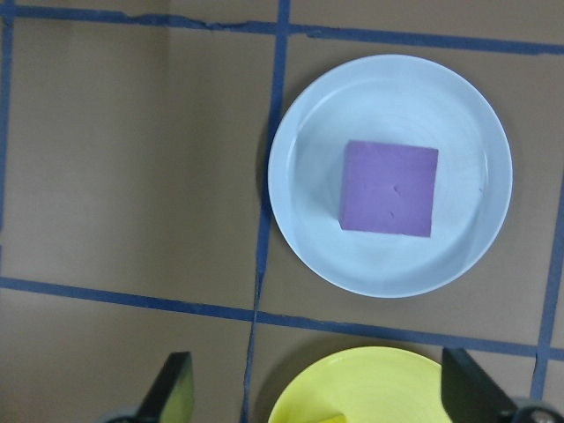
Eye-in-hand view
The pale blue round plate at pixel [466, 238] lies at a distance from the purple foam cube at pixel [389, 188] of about 4.1 inches.
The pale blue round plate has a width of 7.7 inches.
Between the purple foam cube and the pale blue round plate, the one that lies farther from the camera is the pale blue round plate.
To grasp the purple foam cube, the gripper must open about 2.4 inches.
